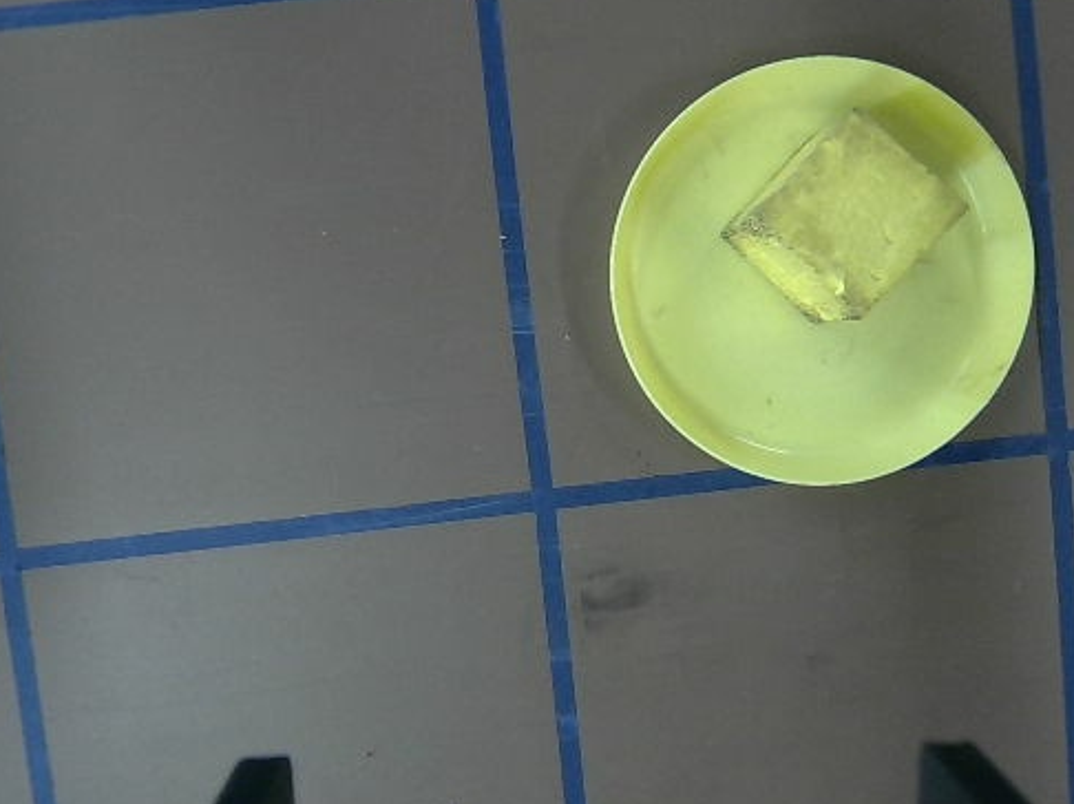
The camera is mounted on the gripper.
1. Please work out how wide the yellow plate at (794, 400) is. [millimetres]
186 mm
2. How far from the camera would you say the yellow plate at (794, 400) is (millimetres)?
461 mm
